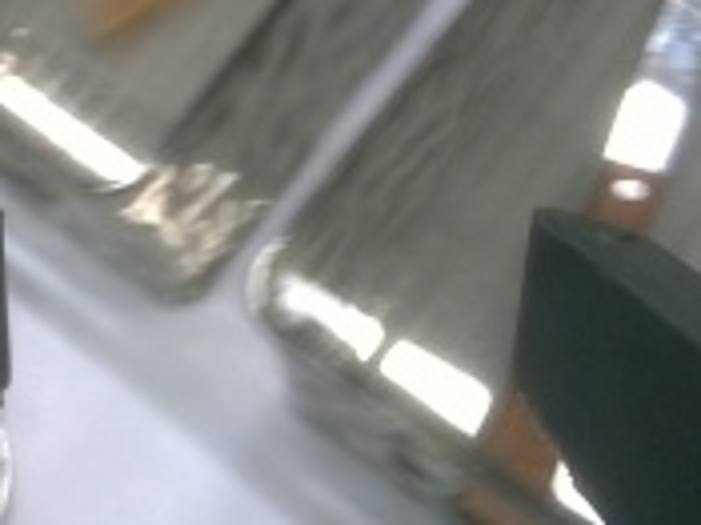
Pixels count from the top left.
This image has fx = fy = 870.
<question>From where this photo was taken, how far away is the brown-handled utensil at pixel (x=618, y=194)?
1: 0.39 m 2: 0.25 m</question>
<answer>2</answer>
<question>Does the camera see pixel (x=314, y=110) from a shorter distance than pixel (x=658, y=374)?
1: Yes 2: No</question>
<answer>2</answer>
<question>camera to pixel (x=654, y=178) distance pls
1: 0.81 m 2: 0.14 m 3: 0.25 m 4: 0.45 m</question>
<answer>3</answer>
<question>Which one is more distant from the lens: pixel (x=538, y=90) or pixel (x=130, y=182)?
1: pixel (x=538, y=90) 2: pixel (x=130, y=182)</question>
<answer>1</answer>
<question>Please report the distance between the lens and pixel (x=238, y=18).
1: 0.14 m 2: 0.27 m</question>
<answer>2</answer>
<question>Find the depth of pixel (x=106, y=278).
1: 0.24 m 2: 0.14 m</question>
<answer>1</answer>
